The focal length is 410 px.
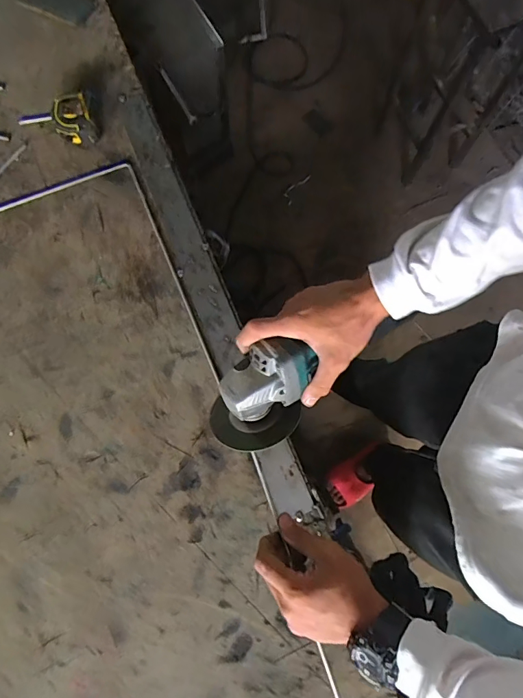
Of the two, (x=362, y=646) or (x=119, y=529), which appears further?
(x=119, y=529)

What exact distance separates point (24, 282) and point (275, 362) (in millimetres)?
440

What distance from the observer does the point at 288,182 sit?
5.013 ft

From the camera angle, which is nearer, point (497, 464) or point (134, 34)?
point (497, 464)

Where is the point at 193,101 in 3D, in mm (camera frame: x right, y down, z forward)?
(-158, -575, 952)

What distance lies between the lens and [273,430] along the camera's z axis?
0.442 m

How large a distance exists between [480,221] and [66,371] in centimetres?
53.6

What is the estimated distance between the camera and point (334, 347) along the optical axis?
41.3cm

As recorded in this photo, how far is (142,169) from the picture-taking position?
2.143 ft

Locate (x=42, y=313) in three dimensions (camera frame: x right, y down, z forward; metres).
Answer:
(-0.321, -0.052, 0.599)

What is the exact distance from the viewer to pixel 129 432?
564mm

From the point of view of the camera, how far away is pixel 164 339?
1.957 ft

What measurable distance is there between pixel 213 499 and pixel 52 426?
244 mm

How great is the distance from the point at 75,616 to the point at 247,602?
218 mm

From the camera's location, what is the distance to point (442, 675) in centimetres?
32.7

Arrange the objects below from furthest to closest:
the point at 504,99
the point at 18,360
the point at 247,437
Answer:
the point at 504,99, the point at 18,360, the point at 247,437

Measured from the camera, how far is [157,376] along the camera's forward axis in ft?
1.918

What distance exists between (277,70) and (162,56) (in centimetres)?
90.8

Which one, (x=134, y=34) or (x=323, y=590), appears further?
(x=134, y=34)

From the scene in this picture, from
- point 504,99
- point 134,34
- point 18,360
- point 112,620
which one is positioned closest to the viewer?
point 112,620

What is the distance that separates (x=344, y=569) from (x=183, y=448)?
0.261m

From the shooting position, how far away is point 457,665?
0.335 meters

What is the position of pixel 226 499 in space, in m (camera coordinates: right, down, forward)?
(-0.046, 0.200, 0.545)
